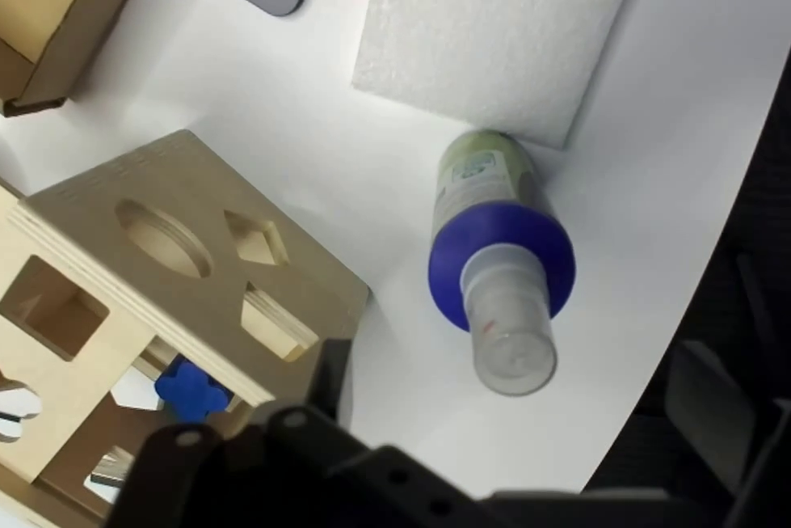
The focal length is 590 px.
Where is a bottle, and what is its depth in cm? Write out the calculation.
Pixel: (501, 261)
Opposite edges: (430, 255), (575, 271)
Apparent size = sqrt((575 - 430)^2 + (271 - 255)^2) = 146 px
Real size ≈ 4.9 cm
Depth = focal length * real size / apparent size = 590 * 4.9 / 146 = 19.8 cm
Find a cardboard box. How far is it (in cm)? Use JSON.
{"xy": [16, 47], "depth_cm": 31.2}
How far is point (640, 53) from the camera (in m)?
0.29
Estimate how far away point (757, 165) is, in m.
1.04
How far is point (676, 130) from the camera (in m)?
0.31
